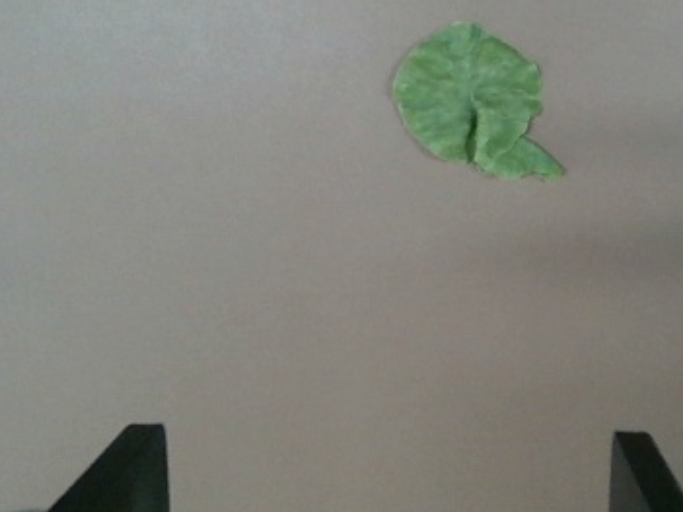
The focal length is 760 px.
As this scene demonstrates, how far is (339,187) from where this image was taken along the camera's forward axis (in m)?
0.617

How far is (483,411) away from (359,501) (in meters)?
0.138

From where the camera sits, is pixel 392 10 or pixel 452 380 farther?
pixel 452 380

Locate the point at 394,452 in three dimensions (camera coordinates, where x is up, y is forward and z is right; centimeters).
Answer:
(-17.0, 67.3, 4.7)

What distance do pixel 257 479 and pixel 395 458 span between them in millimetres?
123

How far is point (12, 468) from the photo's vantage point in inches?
28.36

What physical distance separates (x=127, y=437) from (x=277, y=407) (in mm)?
525

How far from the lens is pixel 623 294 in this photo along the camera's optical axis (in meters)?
0.611

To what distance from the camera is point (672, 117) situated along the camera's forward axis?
1.862 ft

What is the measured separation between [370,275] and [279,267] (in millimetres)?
76

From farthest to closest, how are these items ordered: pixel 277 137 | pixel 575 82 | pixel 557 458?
pixel 557 458 > pixel 277 137 > pixel 575 82

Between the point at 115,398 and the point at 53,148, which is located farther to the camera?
the point at 115,398

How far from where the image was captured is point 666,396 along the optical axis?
2.065 feet

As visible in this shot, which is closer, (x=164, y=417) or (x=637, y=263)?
(x=637, y=263)

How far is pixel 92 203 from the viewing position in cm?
64.7

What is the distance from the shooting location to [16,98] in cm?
63.1

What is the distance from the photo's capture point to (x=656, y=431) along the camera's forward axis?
638mm

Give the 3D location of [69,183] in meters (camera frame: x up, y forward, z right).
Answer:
(0.060, 0.645, -0.221)

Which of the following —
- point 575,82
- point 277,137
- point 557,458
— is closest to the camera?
point 575,82

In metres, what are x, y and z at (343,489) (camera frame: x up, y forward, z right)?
(-0.204, 0.688, 0.004)

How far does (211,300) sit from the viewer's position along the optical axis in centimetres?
65.7

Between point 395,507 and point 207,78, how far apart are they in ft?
1.318

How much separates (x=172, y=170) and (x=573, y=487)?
0.437m
